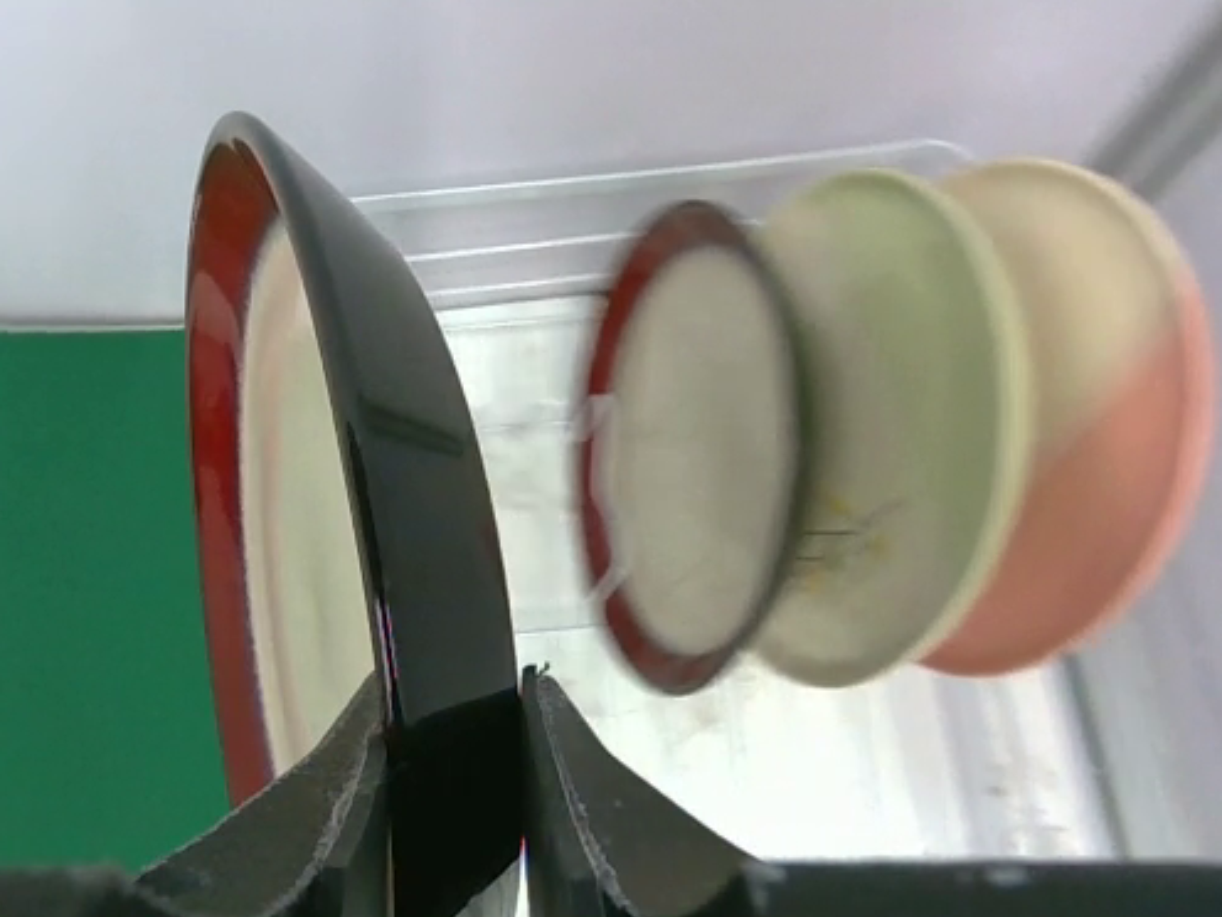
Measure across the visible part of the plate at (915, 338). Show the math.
Physical size ≈ 18.3 cm
Edge pixels: (890, 668), (899, 175)
Apparent size = √((899 − 890)² + (668 − 175)²) = 493 px
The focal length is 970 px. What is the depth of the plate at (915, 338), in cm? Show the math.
Distance = focal length × physical size / apparent size = 970 × 18.3 / 493 = 36.0 cm
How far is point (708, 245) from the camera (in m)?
0.378
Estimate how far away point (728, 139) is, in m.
0.439
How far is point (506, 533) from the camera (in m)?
0.512
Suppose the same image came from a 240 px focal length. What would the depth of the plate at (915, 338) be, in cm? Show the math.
Distance = focal length × physical size / apparent size = 240 × 18.3 / 493 = 8.9 cm
